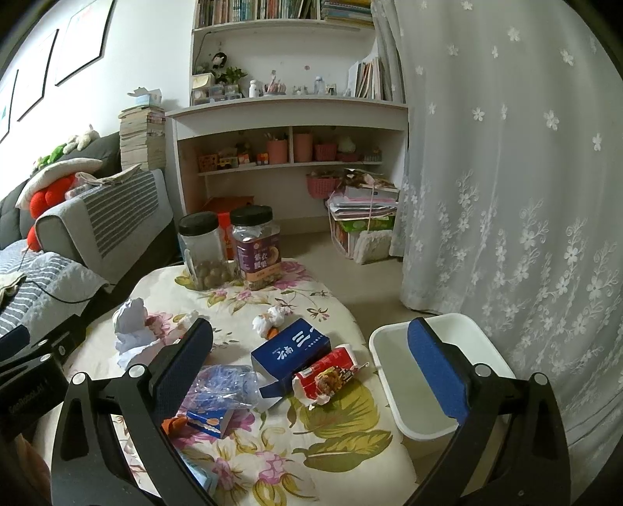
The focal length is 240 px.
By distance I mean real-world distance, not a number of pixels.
<question>how far is it the point at 348,314 to the point at 391,250
Say it as you would aloud.</question>
<answer>seventy-four centimetres</answer>
<question>how far is it the point at 334,188 to the point at 262,387
Say it as you would aloud.</question>
<answer>one hundred nine centimetres</answer>
<question>how far is it the point at 204,154 to the point at 251,141
Say it as you would aloud.</question>
<answer>twenty-six centimetres</answer>
<question>closer to camera: the point at 262,387 or the point at 251,141?</question>
<answer>the point at 262,387</answer>
<question>What is the distance between the camera and the point at 348,314? Say it as you would aloud.</question>
<answer>forty-four centimetres</answer>
